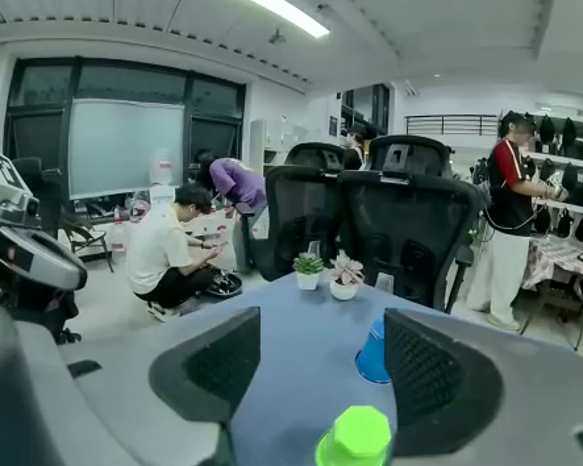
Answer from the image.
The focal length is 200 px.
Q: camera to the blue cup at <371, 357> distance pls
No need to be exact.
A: 0.25 m.
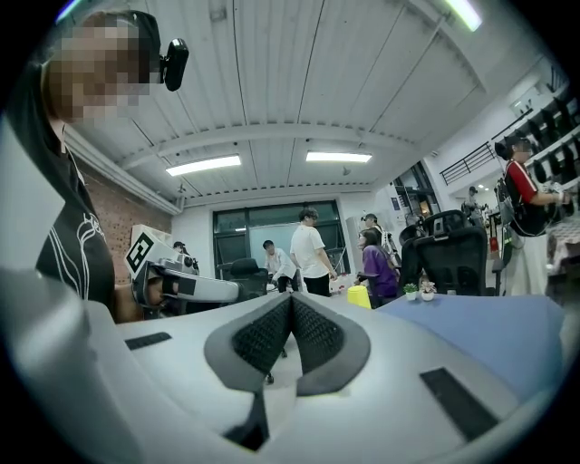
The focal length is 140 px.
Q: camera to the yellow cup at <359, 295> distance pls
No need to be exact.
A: 0.31 m.
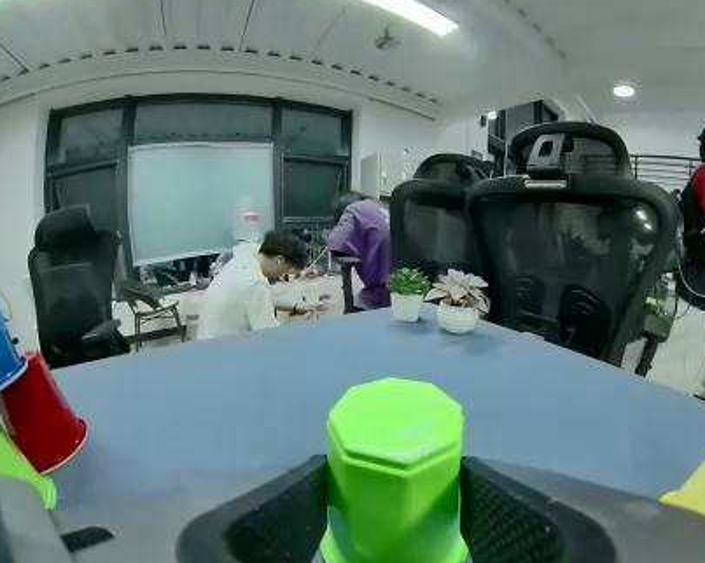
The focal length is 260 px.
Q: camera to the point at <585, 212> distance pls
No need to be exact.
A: 0.44 m.
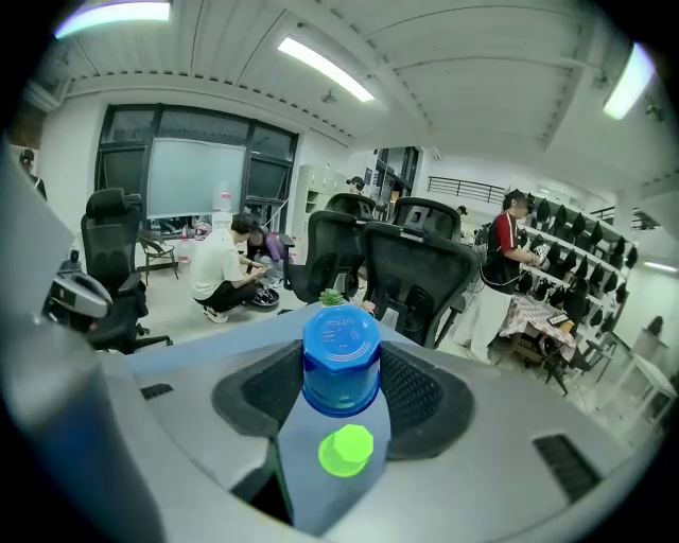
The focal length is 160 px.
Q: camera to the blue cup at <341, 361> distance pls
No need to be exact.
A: 0.09 m.
